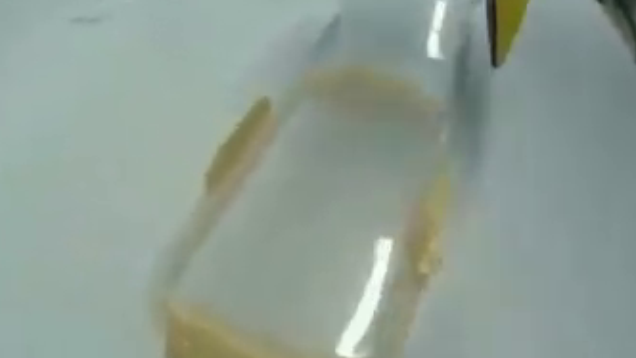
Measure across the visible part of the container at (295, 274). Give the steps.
True span ≈ 12.9 cm
Edge pixels: (220, 146), (442, 238)
Span in the image = √((442 − 220)² + (238 − 146)²) = 240 px
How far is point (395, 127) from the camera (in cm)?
23.3
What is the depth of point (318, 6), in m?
0.333
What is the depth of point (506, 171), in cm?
21.0
